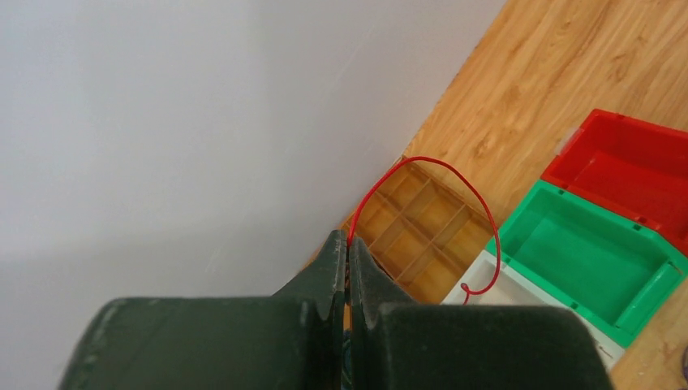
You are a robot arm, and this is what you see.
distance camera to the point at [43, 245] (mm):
427
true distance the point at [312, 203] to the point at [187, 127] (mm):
260
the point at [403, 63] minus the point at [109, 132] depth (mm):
225
